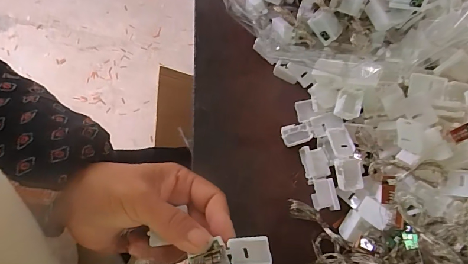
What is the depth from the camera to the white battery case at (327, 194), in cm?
28.7
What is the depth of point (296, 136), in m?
0.301
